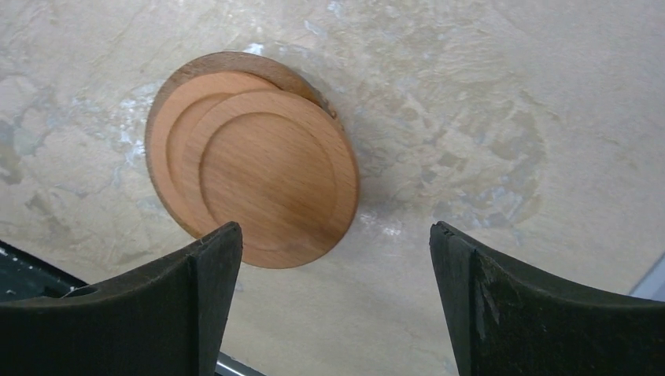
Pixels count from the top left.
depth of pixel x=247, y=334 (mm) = 245
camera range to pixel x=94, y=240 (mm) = 249
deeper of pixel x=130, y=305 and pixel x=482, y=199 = pixel x=482, y=199
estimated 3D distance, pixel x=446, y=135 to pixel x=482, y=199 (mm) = 41
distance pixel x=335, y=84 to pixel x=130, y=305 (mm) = 148
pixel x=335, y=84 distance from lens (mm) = 186
